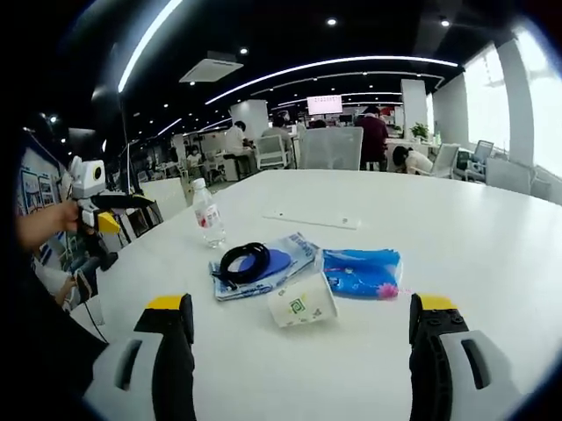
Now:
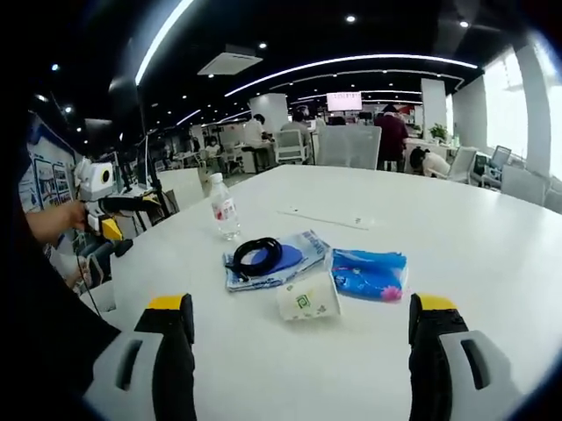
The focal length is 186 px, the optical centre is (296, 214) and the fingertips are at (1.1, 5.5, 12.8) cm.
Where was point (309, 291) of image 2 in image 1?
[302, 295]
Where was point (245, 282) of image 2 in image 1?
[233, 291]
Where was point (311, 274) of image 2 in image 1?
[302, 278]
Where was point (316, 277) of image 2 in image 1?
[308, 280]
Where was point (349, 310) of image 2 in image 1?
[345, 311]
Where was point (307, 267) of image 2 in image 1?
[297, 271]
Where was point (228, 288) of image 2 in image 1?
[217, 297]
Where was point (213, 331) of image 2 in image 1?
[205, 343]
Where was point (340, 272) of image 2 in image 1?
[332, 273]
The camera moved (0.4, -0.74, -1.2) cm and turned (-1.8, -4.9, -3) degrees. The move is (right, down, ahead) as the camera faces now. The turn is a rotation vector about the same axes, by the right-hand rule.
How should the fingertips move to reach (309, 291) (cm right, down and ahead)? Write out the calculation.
Same point in image 1: (302, 295)
Lens distortion: small
Corrected for the turn = (302, 295) rotated by (1.8, 4.9, 3) degrees = (314, 289)
Disparity in x = 314 - 309 = 5 px, too small to triangulate
Estimated depth: about 23.9 cm
Right of the camera: about 1.8 cm
Down from the camera: about 10.5 cm
From the fingertips = (right, down, depth) - fingertips = (1.8, 10.5, 23.9) - (1.1, 5.5, 12.8) = (0.7, 5.0, 11.1) cm
Would the fingertips close on that exact spot? no
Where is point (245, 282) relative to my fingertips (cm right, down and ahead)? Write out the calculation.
Same point in image 1: (233, 291)
Lens distortion: small
Corrected for the turn = (233, 291) rotated by (1.8, 4.9, 3) degrees = (247, 280)
Disparity in x = 247 - 245 = 2 px, too small to triangulate
Estimated depth: about 33.8 cm
Right of the camera: about -10.0 cm
Down from the camera: about 13.5 cm
From the fingertips = (right, down, depth) - fingertips = (-10.0, 13.5, 33.8) - (1.1, 5.5, 12.8) = (-11.1, 8.0, 21.0) cm
Would the fingertips close on that exact spot? no
